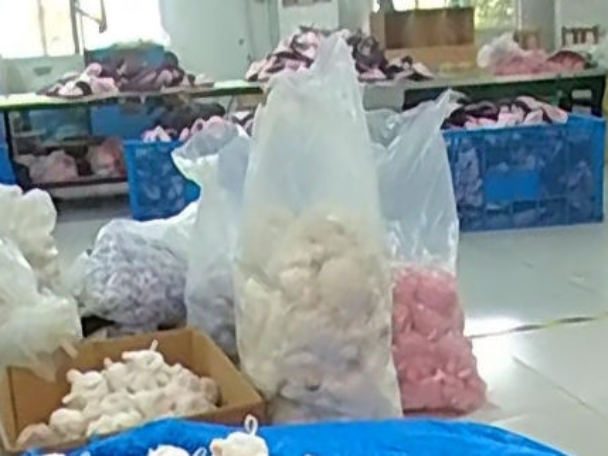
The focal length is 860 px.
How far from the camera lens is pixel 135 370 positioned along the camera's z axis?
1966 mm

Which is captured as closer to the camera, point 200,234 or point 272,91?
point 272,91

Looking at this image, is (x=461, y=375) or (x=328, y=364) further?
(x=461, y=375)

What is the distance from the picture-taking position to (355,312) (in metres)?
1.605

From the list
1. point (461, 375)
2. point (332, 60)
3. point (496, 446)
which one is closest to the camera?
point (496, 446)

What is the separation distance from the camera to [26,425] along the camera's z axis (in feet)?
6.307

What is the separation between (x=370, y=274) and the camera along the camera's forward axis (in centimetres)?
165.4

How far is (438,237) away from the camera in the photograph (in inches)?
84.17

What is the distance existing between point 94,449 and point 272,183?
1.953ft

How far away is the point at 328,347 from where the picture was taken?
1618 mm

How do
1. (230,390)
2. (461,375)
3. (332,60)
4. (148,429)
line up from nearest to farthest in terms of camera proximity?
(148,429)
(332,60)
(230,390)
(461,375)

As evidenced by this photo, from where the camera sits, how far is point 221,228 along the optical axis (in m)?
2.138

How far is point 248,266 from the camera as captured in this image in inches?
66.49

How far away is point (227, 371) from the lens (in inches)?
75.33

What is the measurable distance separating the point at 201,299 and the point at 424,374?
569 millimetres

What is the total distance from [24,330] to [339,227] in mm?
766

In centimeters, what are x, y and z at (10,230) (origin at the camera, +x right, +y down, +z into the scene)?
(-76.8, 0.6, 225.6)

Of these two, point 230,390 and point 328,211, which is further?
point 230,390

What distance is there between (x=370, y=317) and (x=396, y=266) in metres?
0.515

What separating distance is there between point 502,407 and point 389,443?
872mm

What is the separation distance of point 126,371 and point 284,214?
0.552 metres

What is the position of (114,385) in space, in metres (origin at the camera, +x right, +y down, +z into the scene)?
(-0.423, 0.352, 1.919)

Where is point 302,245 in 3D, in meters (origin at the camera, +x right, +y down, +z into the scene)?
(-0.003, 0.032, 1.583)
